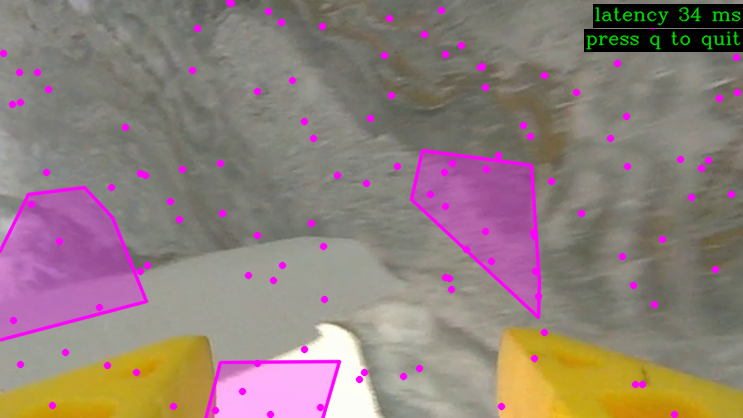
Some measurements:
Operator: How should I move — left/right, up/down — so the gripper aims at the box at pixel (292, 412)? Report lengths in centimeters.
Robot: left: 2.3 cm, down: 13.3 cm
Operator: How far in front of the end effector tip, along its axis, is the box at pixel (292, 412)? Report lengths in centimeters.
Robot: around 10.2 cm
